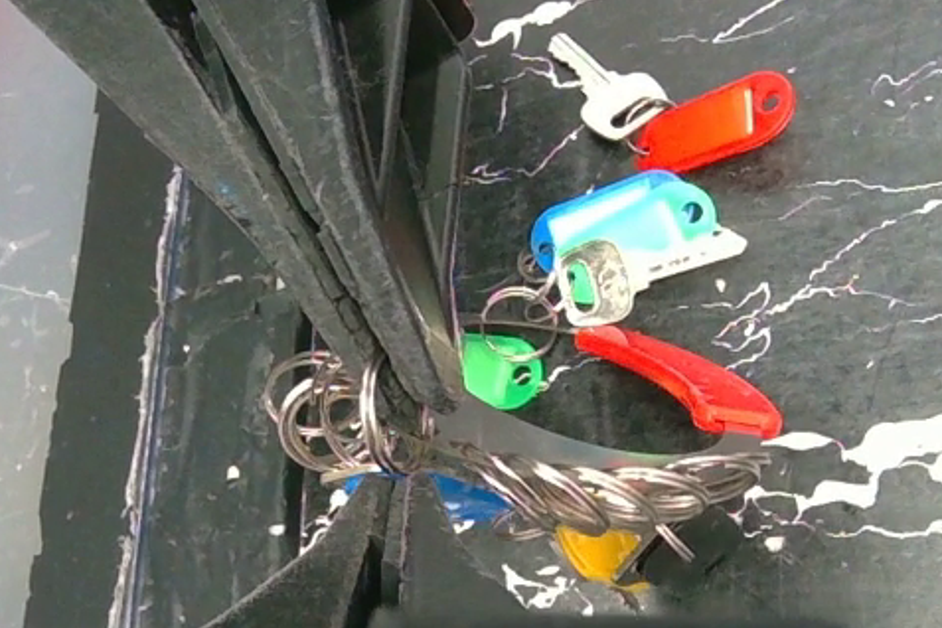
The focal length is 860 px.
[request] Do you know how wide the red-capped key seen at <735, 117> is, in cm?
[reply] 2.0 cm
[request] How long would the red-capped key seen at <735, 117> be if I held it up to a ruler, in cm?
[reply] 4.6 cm
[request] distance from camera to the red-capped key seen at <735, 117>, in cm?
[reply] 23.6 cm
